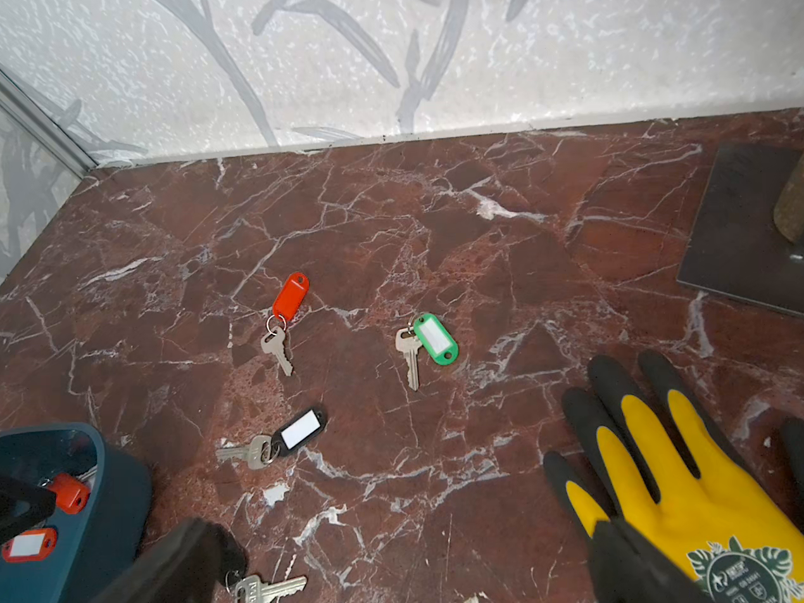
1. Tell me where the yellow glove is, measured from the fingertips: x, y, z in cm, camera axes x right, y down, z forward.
(15.4, 5.3, 13.1)
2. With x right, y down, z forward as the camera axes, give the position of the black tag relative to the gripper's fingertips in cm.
(-7.5, 4.7, 24.8)
